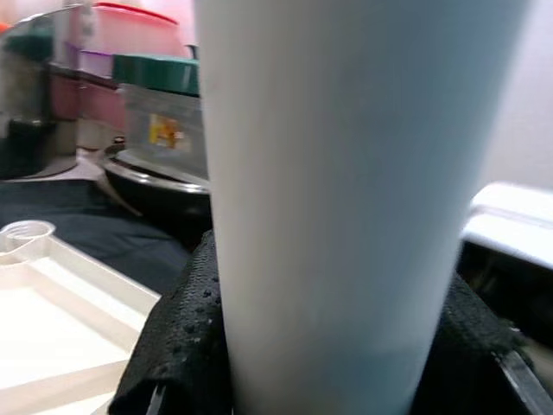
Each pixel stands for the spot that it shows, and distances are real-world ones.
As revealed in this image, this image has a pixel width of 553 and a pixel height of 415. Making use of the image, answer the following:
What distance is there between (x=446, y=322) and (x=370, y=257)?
1.8 centimetres

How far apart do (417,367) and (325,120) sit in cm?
4.5

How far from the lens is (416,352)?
60mm

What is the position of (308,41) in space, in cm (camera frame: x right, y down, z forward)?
(0.4, -2.3, 4.9)

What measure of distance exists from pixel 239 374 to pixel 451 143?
0.170ft

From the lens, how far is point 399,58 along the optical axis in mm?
49

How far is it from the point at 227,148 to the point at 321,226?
0.021m

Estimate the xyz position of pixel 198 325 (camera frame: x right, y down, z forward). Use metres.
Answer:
(-0.013, 0.020, 0.058)

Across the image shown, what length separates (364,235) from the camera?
0.060 metres

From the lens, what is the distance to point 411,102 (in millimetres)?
51

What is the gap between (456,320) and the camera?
62 millimetres

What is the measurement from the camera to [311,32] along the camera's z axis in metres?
0.048

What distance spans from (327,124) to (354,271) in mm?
26

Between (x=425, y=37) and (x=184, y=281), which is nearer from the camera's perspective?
(x=425, y=37)

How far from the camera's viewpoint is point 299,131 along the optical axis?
5.4 centimetres

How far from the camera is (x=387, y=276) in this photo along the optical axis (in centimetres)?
6.2

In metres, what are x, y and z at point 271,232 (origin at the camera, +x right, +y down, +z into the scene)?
(-0.001, 0.004, 0.061)

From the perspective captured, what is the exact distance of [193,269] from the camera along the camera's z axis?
0.071m
